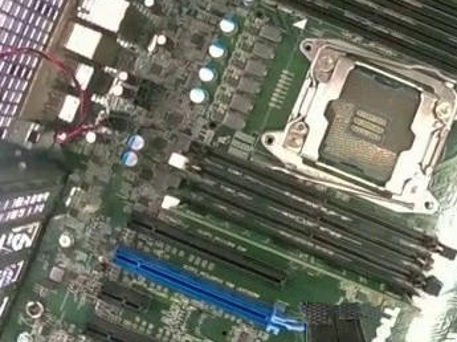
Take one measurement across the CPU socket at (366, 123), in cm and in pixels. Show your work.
Physical span ≈ 8.3 cm
Endpoints: (298, 99), (442, 150)
Apparent span = √((442 − 298)² + (150 − 99)²) = 153 px
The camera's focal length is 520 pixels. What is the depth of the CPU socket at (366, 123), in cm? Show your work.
Distance = focal length × physical span / apparent span = 520 × 8.3 / 153 = 28.2 cm
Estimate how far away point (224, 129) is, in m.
0.288
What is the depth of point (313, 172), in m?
0.286
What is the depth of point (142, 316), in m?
0.284
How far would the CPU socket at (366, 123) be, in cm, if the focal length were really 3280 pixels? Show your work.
Distance = focal length × physical span / apparent span = 3280 × 8.3 / 153 = 177.9 cm
